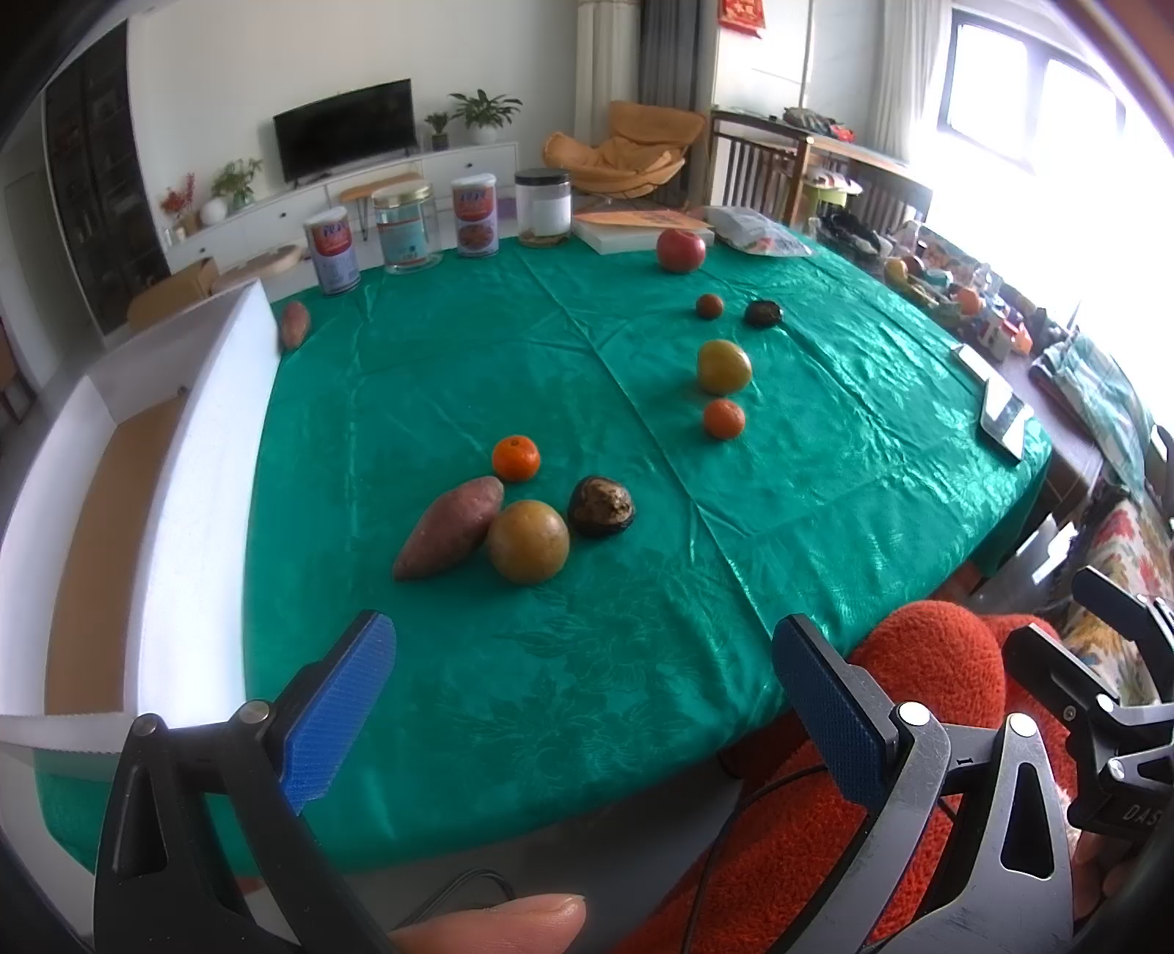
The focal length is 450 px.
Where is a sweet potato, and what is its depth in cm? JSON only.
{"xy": [454, 525], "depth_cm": 25.9}
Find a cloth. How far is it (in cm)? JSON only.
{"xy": [523, 710], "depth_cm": 22.1}
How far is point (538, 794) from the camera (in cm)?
19.2
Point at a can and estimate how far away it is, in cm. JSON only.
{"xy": [328, 233], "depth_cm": 46.6}
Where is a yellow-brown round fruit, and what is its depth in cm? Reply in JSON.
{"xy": [527, 541], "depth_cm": 24.7}
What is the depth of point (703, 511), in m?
0.308
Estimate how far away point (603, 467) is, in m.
0.332
